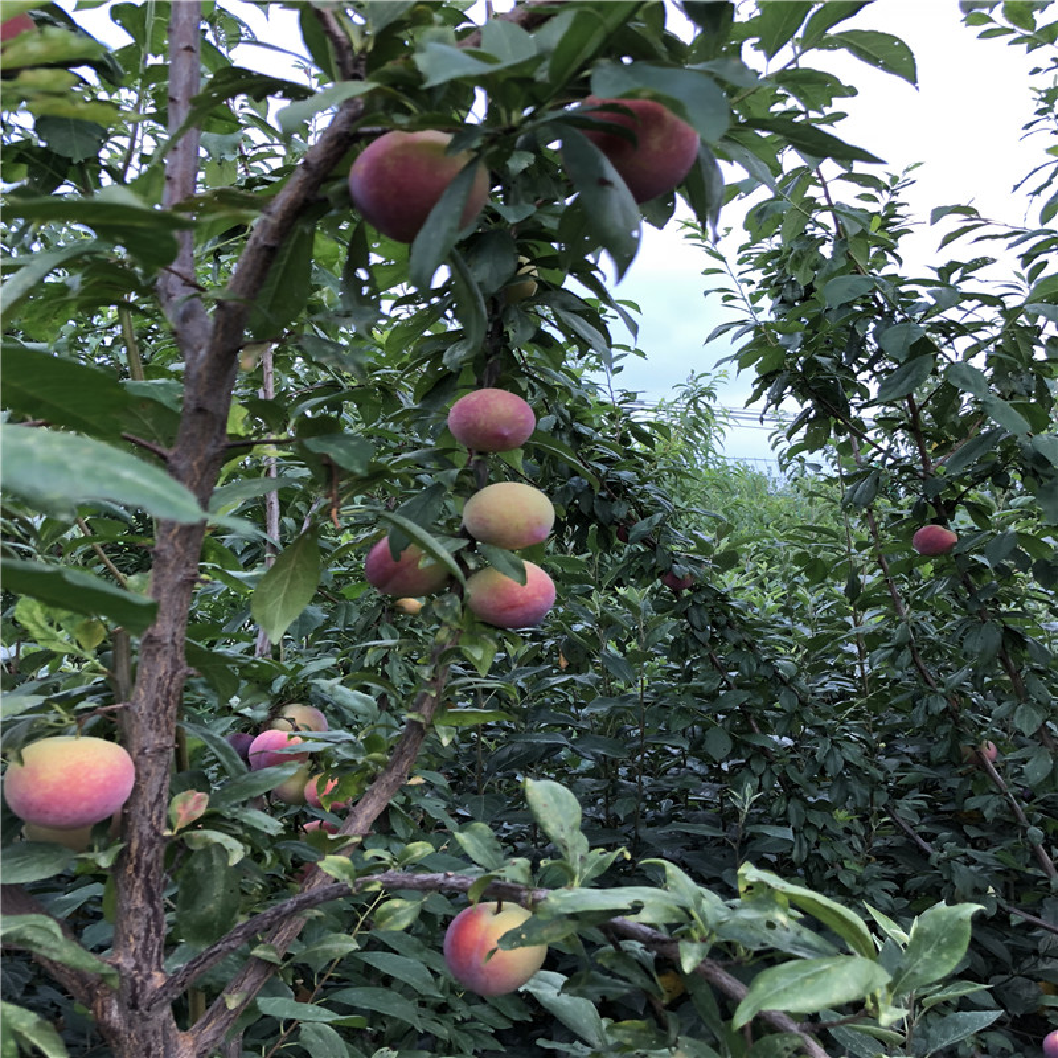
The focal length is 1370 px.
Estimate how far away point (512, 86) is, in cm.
61.6
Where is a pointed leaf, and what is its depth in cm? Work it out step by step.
Position in the image: (287, 586)
Opposite edges: (265, 632), (315, 533)
Apparent size = sqrt((315 - 265)^2 + (632 - 533)^2) = 111 px
True size ≈ 6.3 cm
Depth = focal length * true size / apparent size = 1370 * 6.3 / 111 = 77.8 cm
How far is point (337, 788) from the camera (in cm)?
90.7
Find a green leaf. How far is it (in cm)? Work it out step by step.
Position in the image: (811, 985)
Opposite edges: (738, 1004), (884, 970)
Apparent size = sqrt((884 - 738)^2 + (1004 - 970)^2) = 150 px
True size ≈ 6.7 cm
Depth = focal length * true size / apparent size = 1370 * 6.7 / 150 = 61.2 cm
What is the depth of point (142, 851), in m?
0.702
